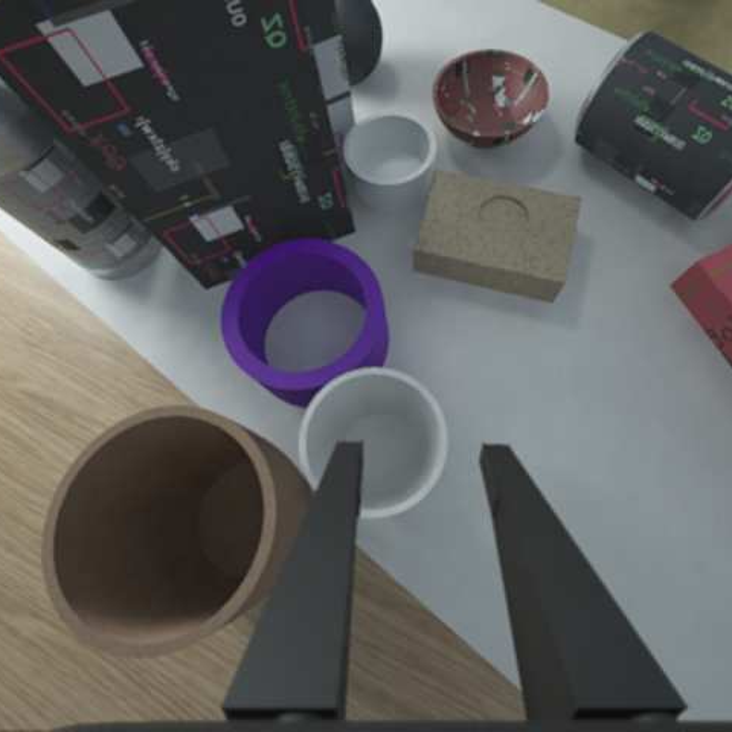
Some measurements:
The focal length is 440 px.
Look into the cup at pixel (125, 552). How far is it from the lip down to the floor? 10 centimetres
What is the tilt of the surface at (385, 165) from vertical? 90°
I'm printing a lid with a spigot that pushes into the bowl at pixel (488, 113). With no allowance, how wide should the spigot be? 8 centimetres
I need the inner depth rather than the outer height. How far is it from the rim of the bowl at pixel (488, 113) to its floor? 3 centimetres
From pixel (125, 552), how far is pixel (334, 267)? 19 centimetres
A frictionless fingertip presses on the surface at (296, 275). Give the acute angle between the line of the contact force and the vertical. 90°
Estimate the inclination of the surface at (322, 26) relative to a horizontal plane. 90°
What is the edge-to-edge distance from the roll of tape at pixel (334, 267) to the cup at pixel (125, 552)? 3 centimetres
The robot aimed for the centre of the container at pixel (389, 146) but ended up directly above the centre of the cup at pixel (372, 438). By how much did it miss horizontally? 21 centimetres
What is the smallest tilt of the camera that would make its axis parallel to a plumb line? 20°
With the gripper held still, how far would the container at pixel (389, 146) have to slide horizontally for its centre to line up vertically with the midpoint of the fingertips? 23 centimetres
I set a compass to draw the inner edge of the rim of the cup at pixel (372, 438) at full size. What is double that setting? 7 centimetres
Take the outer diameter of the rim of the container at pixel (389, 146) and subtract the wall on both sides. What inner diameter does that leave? 6 centimetres
